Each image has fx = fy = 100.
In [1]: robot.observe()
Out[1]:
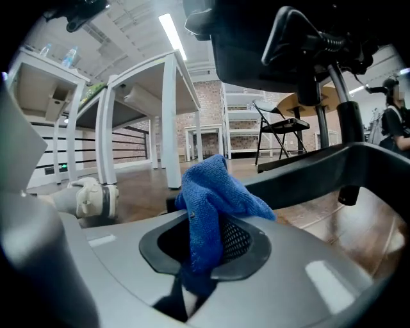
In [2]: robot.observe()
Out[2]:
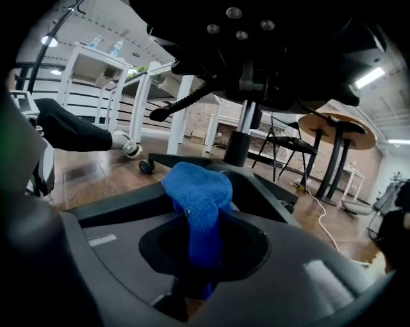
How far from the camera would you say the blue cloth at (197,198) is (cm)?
It's roughly 8.3 cm from the lens.
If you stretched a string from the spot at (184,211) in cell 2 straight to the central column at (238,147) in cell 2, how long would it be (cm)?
Straight line: 15.6 cm.
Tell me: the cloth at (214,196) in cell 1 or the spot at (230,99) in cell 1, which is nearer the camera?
The cloth at (214,196) in cell 1.
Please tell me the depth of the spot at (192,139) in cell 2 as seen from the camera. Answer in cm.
226.7 cm.
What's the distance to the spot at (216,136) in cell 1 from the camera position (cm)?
Close to 255.9 cm.
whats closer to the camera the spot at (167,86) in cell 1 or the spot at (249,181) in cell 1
The spot at (249,181) in cell 1 is nearer.
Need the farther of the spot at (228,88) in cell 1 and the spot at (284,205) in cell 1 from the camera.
Looks like the spot at (228,88) in cell 1.
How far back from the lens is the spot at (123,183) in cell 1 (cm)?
It's 54.1 cm away.
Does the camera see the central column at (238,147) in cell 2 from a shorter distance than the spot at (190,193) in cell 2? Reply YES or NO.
NO.
